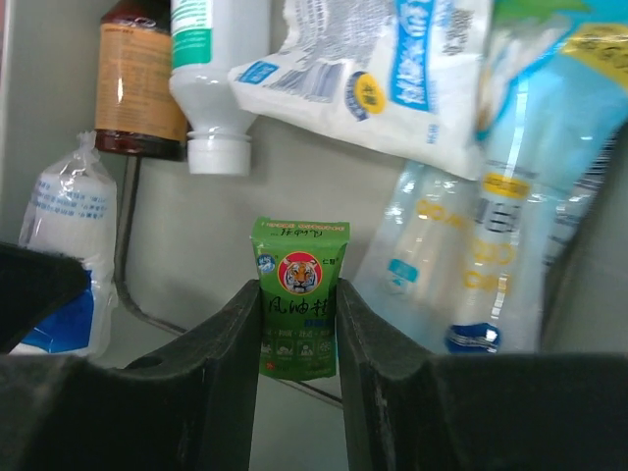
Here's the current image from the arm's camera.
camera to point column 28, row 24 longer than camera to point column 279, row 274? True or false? True
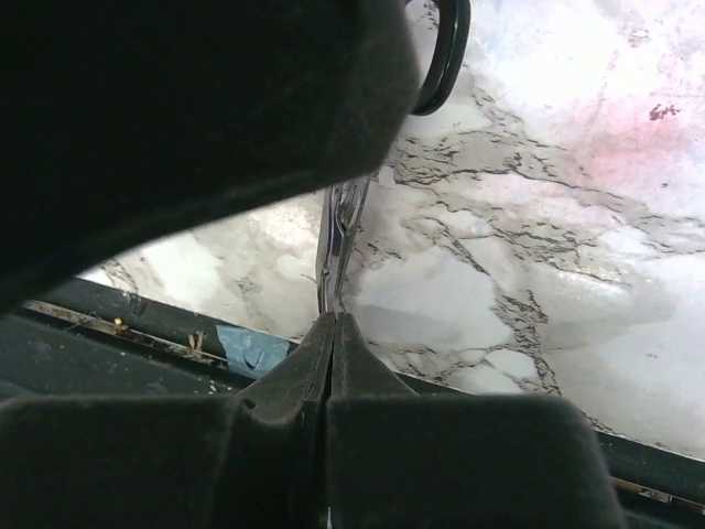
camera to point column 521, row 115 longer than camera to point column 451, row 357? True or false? False
